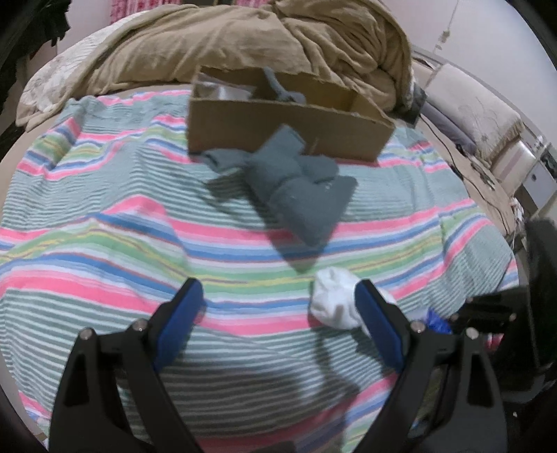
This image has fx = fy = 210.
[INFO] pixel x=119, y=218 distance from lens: 4.6 in
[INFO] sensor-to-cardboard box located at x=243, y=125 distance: 7.6 in
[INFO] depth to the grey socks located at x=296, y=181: 6.4 in
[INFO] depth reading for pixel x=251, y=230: 7.2 in
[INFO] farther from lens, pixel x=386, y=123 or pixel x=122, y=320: pixel x=386, y=123
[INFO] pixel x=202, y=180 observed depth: 7.3 in
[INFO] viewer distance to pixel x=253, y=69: 9.4 in
